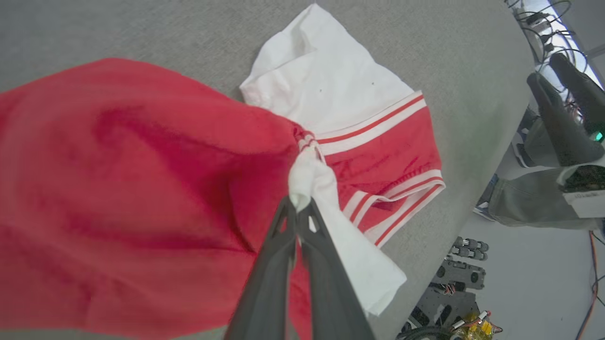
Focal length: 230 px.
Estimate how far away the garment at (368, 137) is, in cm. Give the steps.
Real size ≈ 20.2 cm
Endpoints: (277, 33), (426, 203)
Apparent size = √((426 - 277)² + (203 - 33)²) = 226 px
Distance from the camera = focal length · real size / apparent size = 230 · 20.2 / 226 = 20.6 cm
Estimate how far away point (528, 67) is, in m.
0.334
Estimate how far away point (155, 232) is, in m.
0.145
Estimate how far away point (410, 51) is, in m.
0.239
